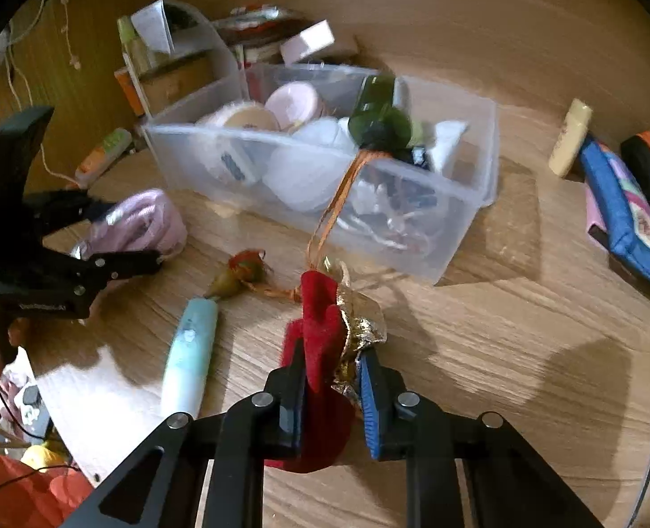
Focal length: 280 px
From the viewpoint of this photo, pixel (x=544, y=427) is 9cm away.
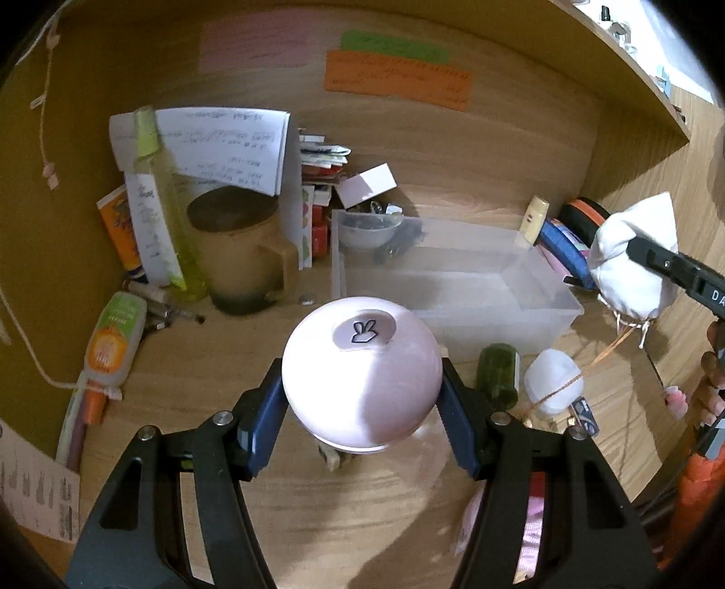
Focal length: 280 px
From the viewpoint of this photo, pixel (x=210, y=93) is 26cm away.
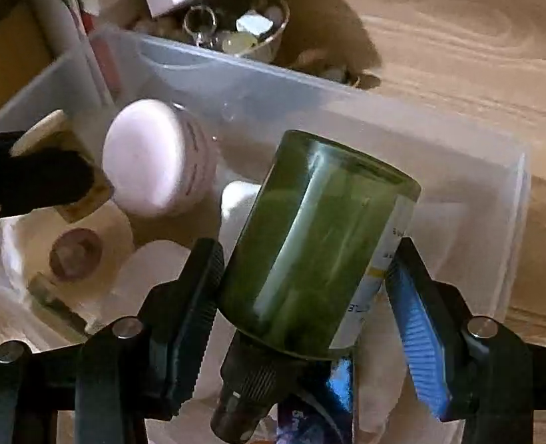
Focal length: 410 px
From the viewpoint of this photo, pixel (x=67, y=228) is 17cm away.
